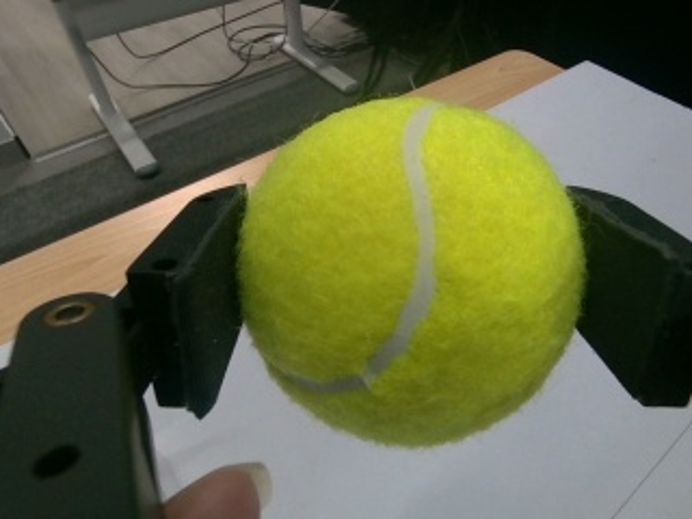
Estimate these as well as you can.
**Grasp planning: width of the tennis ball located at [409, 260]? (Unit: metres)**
Approx. 0.068m.

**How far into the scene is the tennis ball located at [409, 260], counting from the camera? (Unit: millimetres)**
Approx. 78mm.

